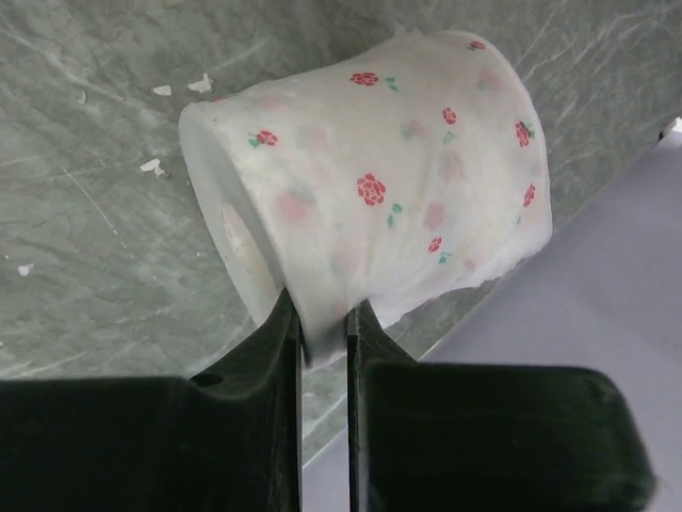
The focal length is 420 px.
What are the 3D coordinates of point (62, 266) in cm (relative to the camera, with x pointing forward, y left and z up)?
(18.0, 12.4, -0.6)

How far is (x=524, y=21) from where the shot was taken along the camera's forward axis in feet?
0.829

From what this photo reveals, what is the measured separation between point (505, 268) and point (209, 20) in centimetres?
15.7

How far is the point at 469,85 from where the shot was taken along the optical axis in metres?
0.145

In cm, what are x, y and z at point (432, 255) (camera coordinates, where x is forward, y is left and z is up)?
(14.2, -2.8, -0.1)

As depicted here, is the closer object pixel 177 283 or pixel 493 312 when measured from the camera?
pixel 177 283

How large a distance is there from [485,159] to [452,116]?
0.019 metres

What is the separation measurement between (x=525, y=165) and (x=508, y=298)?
0.299m

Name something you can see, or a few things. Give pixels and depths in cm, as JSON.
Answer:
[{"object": "white rose-print roll", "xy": [373, 192], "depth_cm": 12.9}]

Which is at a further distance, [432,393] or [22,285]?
[22,285]

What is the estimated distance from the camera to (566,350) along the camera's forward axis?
372 millimetres

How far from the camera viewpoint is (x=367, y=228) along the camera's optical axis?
0.421 feet

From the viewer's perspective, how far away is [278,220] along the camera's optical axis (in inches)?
4.61

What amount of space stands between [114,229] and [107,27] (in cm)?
8.1

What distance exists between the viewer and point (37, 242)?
0.171 metres

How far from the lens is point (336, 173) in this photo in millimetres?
126

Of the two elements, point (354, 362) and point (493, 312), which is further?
point (493, 312)

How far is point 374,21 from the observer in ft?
0.668
